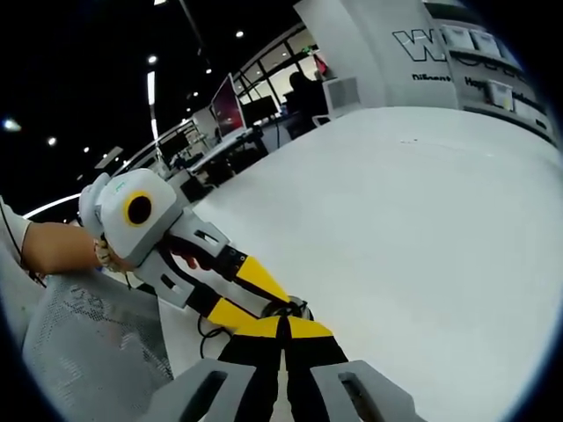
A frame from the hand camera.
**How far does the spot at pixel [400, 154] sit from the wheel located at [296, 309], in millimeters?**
336

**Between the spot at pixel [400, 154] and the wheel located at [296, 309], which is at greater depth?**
spot at pixel [400, 154]

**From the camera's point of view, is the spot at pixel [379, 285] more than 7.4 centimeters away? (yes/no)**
Yes

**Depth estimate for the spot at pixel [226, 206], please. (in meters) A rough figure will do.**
0.41

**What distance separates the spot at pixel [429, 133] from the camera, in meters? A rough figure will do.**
0.32

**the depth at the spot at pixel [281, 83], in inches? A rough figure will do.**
115

